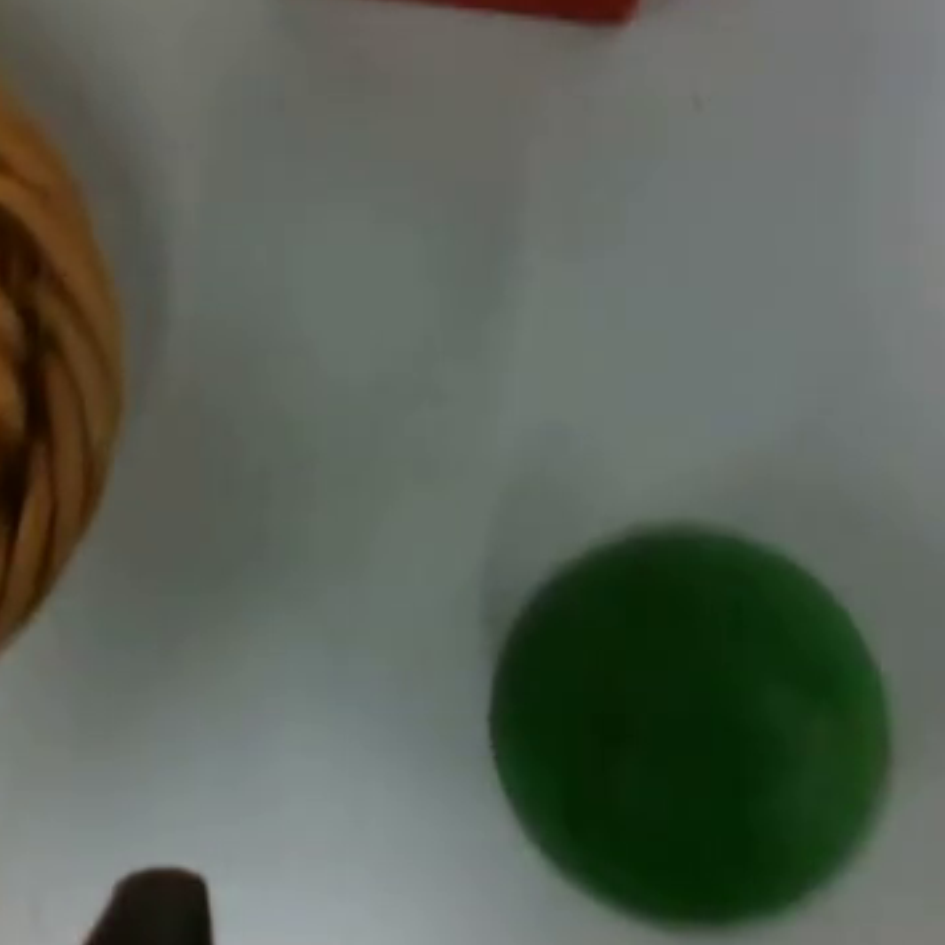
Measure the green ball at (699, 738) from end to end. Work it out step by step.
Actual span ≈ 4.3 cm
Endpoints: (579, 559), (804, 896)
Span in the image = √((804 - 579)² + (896 - 559)²) = 405 px
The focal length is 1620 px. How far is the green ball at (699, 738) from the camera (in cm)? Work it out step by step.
Distance from the camera = focal length × actual span / span in the image = 1620 × 4.3 / 405 = 17.2 cm
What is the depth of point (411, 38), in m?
0.210
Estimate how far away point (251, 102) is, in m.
0.211
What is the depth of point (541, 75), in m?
0.209
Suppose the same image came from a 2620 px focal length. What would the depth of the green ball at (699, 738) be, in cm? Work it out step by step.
Distance from the camera = focal length × actual span / span in the image = 2620 × 4.3 / 405 = 27.8 cm
